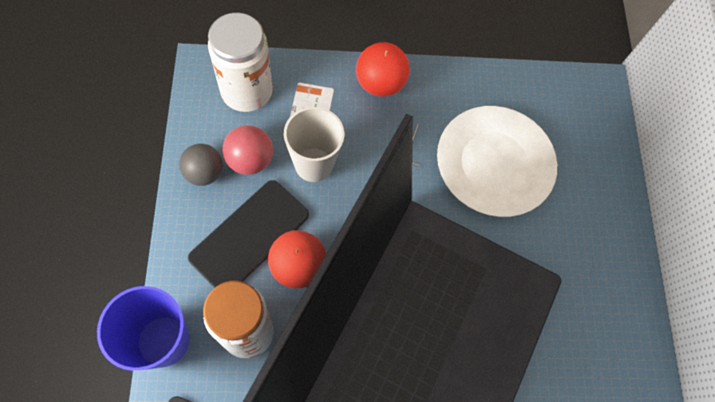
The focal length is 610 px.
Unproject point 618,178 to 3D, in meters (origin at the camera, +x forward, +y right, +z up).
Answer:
(0.879, 0.377, 0.033)

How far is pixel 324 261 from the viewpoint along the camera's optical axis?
0.582 meters

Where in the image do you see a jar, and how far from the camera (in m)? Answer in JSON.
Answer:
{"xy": [238, 319], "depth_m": 0.621}

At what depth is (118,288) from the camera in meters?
1.696

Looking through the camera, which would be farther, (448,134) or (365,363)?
(448,134)

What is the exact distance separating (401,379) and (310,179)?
0.949ft

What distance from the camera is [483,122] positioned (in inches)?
34.85

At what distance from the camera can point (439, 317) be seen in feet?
2.545

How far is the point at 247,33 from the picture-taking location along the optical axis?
2.506 ft

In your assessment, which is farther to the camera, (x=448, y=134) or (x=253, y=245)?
(x=448, y=134)

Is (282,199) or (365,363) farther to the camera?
(282,199)

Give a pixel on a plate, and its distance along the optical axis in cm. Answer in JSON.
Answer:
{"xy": [497, 161], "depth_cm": 87.1}

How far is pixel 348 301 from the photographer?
2.364ft

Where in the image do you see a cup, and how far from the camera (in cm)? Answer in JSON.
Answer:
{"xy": [314, 142], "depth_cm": 84.5}

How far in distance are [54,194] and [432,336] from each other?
142.6 centimetres

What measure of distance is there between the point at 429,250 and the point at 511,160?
188mm

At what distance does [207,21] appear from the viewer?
203.2cm

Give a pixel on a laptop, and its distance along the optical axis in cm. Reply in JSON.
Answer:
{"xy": [408, 307], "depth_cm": 77.8}

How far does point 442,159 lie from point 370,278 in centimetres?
20.1

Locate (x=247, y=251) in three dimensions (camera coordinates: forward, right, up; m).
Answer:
(0.795, -0.144, -0.066)

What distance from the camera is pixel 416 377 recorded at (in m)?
0.748
